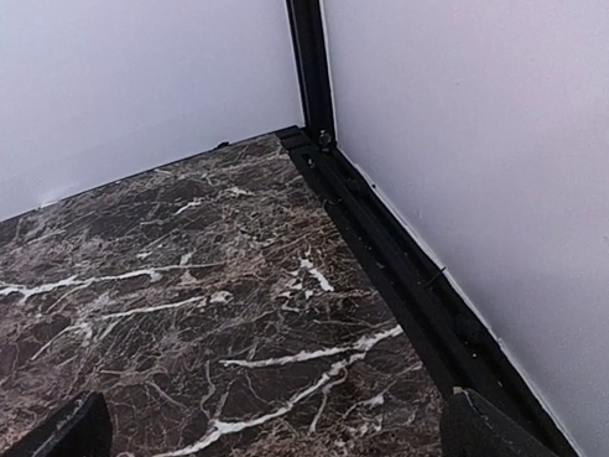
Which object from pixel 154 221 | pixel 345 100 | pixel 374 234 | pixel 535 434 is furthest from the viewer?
pixel 345 100

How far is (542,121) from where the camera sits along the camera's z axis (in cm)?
19.0

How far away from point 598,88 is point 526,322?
0.515 feet

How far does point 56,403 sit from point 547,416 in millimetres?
325

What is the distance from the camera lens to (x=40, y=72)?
0.372 meters

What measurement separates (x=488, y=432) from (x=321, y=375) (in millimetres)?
176

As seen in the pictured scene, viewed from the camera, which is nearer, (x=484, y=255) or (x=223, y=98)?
(x=484, y=255)

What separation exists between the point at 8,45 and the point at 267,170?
316mm

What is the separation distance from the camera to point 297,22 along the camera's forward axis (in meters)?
0.428

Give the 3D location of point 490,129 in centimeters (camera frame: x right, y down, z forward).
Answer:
(11.3, -5.8, 23.6)

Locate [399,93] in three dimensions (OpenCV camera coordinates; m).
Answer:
(0.079, -0.110, 0.333)

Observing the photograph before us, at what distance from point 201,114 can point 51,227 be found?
21.4 centimetres

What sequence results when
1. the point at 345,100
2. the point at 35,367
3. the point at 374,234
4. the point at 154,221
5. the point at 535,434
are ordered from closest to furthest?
the point at 535,434 < the point at 35,367 < the point at 374,234 < the point at 154,221 < the point at 345,100

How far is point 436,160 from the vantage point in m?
0.311

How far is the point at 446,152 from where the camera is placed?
0.293 m

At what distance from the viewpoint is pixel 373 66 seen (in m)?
0.360

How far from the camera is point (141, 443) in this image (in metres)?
0.219

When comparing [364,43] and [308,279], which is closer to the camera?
[308,279]

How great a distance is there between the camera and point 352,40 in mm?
381

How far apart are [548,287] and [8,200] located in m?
0.559

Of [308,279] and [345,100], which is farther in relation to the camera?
[345,100]

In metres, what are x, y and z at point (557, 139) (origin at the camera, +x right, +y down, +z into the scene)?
(0.128, -0.042, 0.184)

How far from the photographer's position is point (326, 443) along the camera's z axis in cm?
21.3
